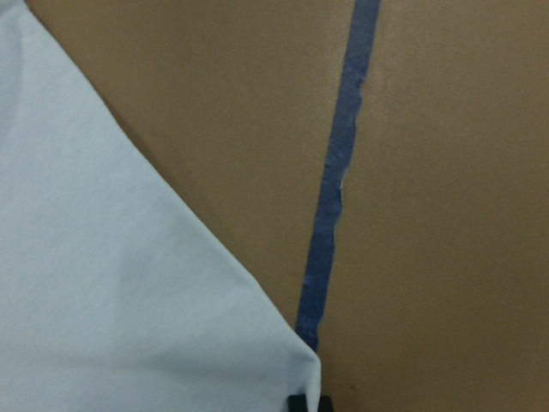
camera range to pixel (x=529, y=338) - 0.153 m
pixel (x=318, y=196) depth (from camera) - 0.157 m
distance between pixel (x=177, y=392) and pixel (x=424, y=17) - 0.178 m
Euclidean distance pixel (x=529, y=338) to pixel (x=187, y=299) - 0.134 m
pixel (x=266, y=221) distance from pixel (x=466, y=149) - 0.084 m
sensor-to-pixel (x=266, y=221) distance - 0.157 m
